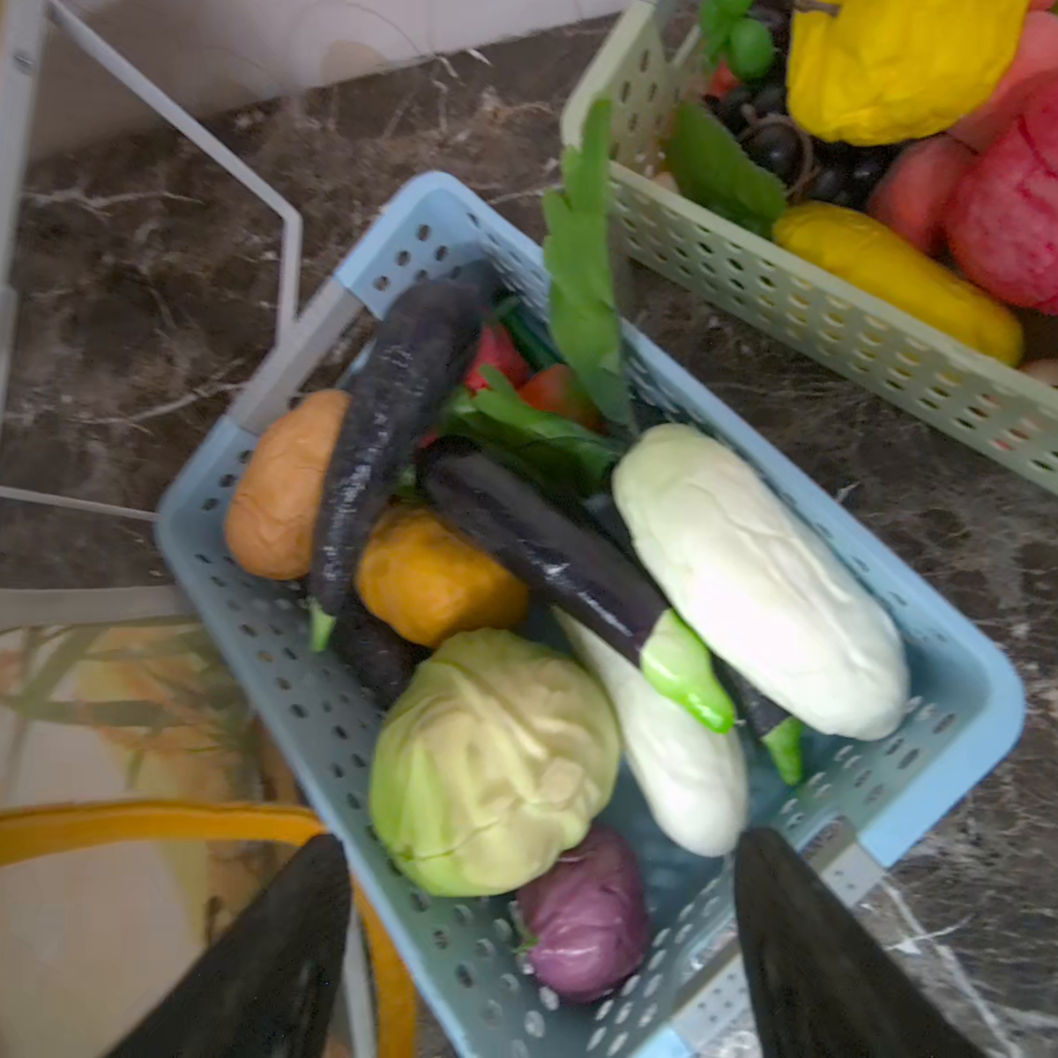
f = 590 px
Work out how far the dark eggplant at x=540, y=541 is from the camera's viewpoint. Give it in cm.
22.4
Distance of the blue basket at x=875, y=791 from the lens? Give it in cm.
18.9
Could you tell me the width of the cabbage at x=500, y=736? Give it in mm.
82
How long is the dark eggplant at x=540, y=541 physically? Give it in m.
0.146
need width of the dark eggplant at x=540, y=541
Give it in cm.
3.0
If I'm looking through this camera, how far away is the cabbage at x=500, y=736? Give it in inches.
7.9
